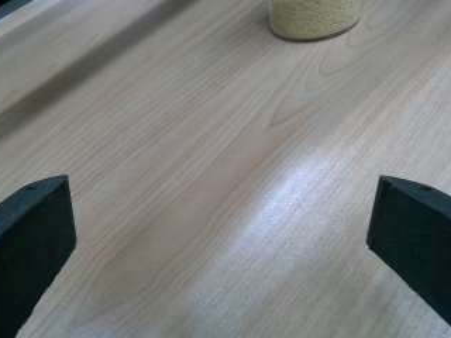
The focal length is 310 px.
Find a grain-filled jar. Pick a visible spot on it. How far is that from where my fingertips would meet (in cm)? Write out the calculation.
Where the fingertips would meet: at (217, 187), depth ≈ 11.2 cm
Grain-filled jar: at (306, 20), depth ≈ 18.2 cm
Forward = object depth − fingertip depth = 18.2 − 11.2 = 7.0 cm
Right of the fingertips ≈ 6.0 cm
Down from the fingertips ≈ -9.6 cm
Straight-line distance = √(forward² + right² + down²) = √(7.0² + 6.0² + (-9.6)²) = 13.3 cm
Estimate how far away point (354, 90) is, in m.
0.16
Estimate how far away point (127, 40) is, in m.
0.27
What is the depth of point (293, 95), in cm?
16.6
